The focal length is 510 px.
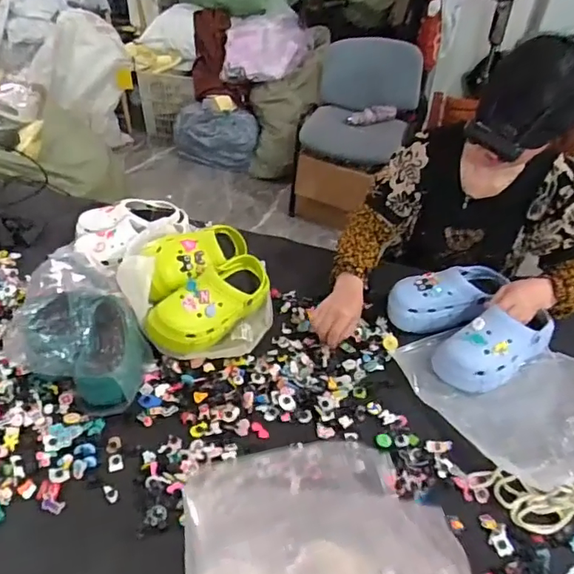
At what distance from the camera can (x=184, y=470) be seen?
788 millimetres

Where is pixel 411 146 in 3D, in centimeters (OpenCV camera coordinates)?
(27.6, -31.2, 112.4)

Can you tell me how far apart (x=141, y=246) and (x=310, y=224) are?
1465 mm

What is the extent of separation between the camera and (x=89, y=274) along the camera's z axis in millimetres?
926

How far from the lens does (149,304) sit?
917mm

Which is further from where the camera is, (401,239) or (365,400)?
(401,239)

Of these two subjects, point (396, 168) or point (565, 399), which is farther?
point (396, 168)

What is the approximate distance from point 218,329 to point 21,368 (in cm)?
35.5

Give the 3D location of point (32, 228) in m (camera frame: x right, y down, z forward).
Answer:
(-0.586, -0.135, 1.166)

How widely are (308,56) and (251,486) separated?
236.1 centimetres

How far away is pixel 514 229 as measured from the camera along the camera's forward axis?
1.14 meters

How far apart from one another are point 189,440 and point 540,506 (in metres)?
0.55

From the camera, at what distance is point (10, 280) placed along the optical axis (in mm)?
1069

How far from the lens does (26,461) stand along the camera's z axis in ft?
2.60

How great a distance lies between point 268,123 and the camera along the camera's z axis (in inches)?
106.33

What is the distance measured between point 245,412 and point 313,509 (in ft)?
0.65

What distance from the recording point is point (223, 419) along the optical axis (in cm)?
85.5

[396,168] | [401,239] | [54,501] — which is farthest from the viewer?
[401,239]

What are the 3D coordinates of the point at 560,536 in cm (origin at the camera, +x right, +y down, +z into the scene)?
(39.6, 36.2, 73.5)

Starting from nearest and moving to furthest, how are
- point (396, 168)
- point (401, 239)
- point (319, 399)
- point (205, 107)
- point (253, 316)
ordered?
point (319, 399)
point (253, 316)
point (396, 168)
point (401, 239)
point (205, 107)

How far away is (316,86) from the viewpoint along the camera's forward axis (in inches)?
101.84

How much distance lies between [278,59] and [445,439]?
2.28m

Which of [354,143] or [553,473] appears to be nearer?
[553,473]
